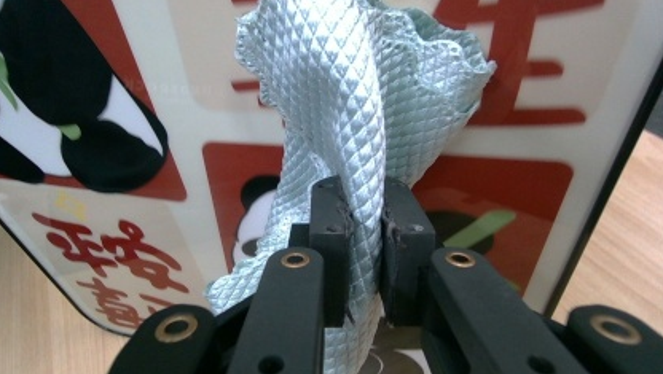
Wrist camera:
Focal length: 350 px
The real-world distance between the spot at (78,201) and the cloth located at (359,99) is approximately 16.7 centimetres.
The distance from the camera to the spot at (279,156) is 11.7 centimetres.
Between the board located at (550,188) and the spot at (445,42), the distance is 6.2 centimetres.
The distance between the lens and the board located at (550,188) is 10.6 centimetres.
